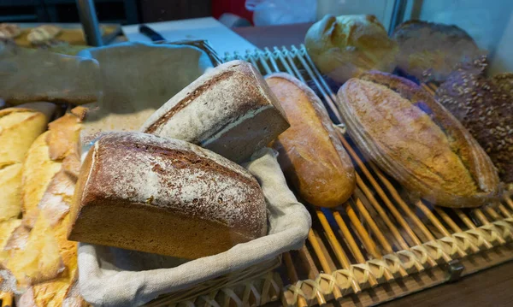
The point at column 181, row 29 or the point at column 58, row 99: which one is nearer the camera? point at column 58, row 99
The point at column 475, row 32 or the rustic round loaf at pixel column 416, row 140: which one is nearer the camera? rustic round loaf at pixel column 416, row 140
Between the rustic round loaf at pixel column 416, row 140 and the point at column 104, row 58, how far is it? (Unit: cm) 45.4
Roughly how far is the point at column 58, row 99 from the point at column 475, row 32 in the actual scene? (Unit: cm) 71.2
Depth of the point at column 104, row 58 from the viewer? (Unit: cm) 57.5
